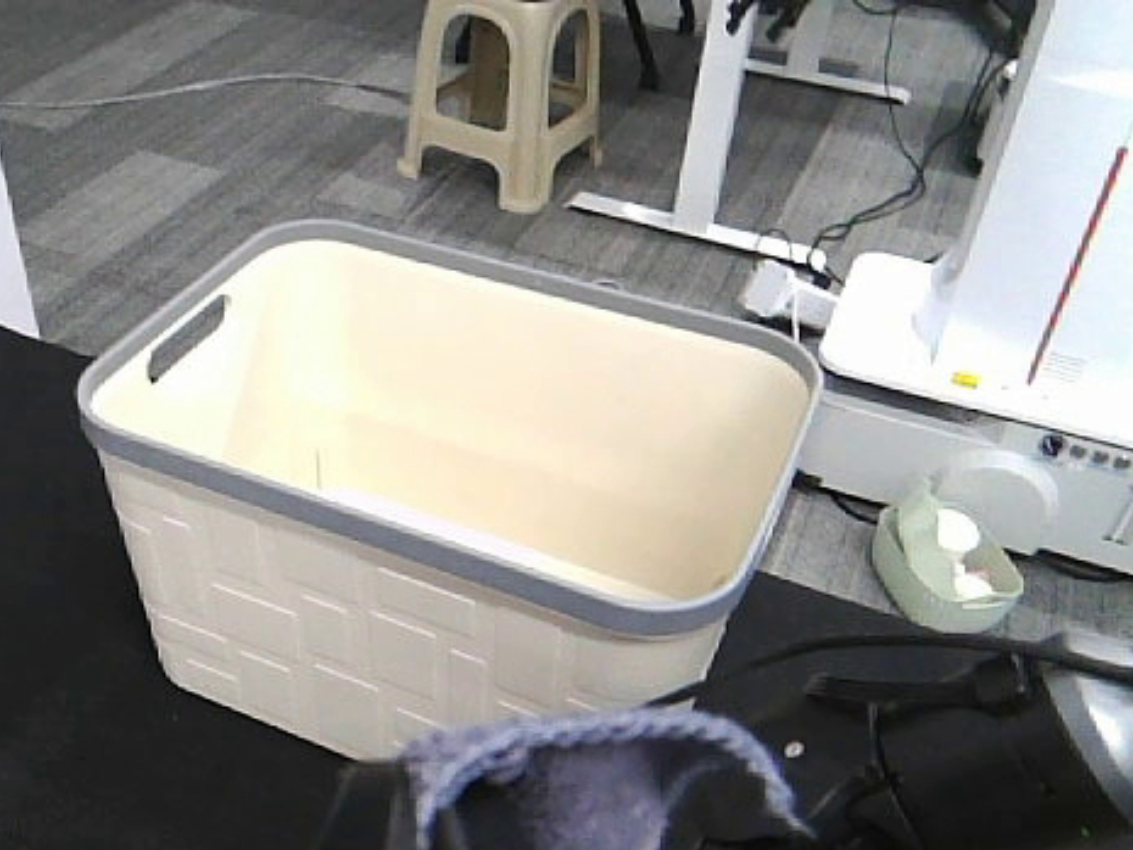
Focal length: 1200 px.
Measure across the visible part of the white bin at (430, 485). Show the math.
True size ~ 31.4 cm
Edge pixels: (357, 756), (482, 258)
Size in the image = sqrt((482 - 357)**2 + (756 - 258)**2) = 513 px
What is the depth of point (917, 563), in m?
1.65
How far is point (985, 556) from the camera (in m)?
1.64
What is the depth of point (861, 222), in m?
2.66
